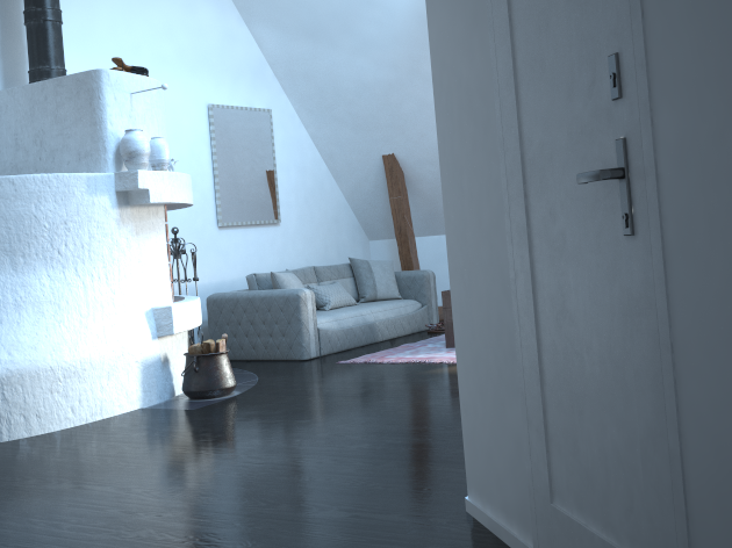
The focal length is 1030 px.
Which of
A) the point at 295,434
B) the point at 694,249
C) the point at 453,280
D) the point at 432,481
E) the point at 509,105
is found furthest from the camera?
the point at 295,434

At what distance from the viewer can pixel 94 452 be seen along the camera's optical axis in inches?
216

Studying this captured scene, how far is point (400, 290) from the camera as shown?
1075cm

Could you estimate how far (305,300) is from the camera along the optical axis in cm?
883

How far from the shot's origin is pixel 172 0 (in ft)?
31.1

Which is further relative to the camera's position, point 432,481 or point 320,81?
point 320,81

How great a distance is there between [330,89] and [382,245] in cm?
221

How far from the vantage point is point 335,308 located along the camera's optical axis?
9.87 m

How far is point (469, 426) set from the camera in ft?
12.1

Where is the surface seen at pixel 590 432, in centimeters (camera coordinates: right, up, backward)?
(56, -40, -264)

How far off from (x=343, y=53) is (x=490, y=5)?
288 inches

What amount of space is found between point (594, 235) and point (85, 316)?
4.71 m

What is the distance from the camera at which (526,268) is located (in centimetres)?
296

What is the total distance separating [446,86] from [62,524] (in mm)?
2253

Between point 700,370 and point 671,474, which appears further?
point 671,474

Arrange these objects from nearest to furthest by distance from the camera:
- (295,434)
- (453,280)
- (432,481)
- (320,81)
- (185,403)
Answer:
(453,280) < (432,481) < (295,434) < (185,403) < (320,81)

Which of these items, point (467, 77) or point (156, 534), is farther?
point (156, 534)

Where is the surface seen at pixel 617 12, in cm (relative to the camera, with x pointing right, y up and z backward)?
(55, 57, -224)

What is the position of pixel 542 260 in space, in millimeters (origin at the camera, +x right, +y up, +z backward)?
(483, 38, -2855)

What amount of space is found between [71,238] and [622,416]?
4892mm

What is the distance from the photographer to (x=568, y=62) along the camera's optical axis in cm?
254

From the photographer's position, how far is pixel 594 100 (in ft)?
7.93

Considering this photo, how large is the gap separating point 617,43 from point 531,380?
1.11 m
